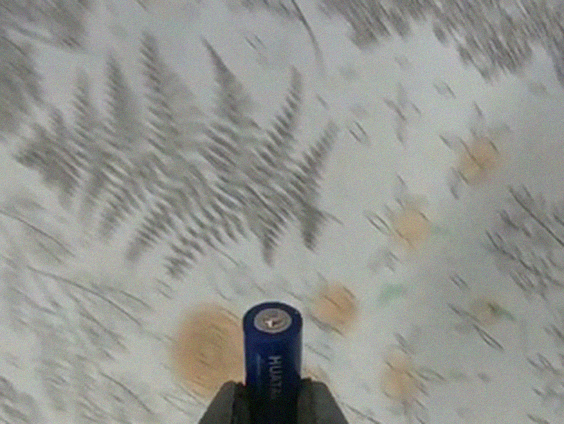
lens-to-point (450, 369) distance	11.2 inches
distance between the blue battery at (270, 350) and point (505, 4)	8.1 inches
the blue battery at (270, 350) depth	5.1 inches
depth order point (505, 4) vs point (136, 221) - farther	Point (136, 221)
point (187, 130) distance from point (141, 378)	4.3 inches
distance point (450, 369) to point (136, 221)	5.9 inches
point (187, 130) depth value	13.2 inches
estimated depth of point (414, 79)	11.8 inches
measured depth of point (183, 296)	13.0 inches
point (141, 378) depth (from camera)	13.2 inches
